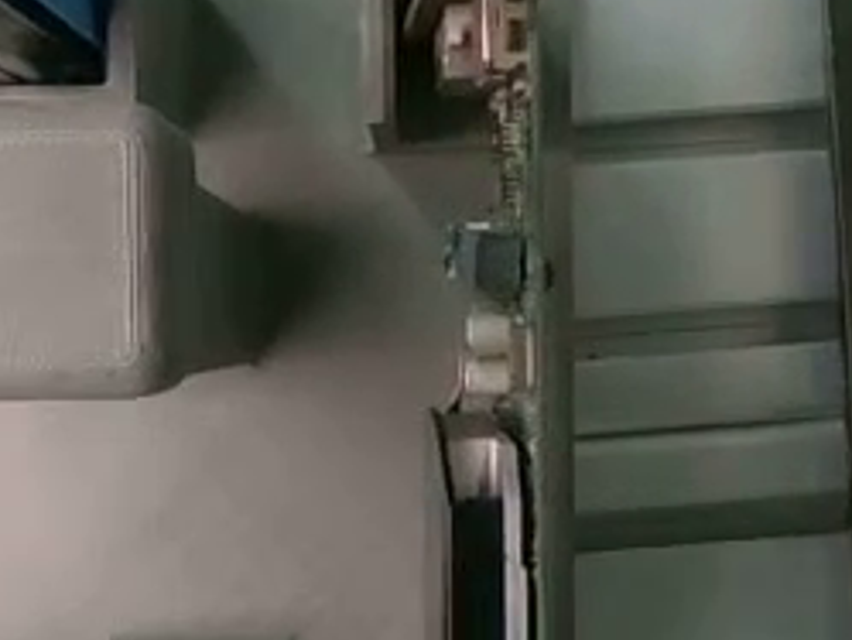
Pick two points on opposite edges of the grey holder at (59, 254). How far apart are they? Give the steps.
True span ≈ 3.0 cm
Edges: (73, 94), (73, 398)
Span in the image = 398 - 94 = 304 px
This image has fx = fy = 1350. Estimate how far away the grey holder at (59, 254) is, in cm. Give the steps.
Distance = focal length × true span / span in the image = 1350 × 3.0 / 304 = 13.3 cm
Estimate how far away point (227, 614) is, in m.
0.272
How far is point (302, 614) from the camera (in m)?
0.273
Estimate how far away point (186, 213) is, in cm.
14.2
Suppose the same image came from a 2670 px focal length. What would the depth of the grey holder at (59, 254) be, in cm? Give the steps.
Distance = focal length × true span / span in the image = 2670 × 3.0 / 304 = 26.3 cm
